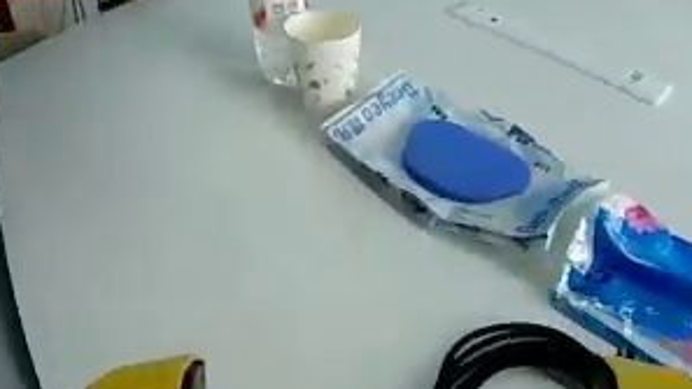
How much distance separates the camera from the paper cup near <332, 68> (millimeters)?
421 mm
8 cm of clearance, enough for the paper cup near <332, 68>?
Yes
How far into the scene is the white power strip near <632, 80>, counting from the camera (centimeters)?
49.5 cm
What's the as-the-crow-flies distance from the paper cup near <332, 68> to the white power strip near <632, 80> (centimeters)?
32.8 cm
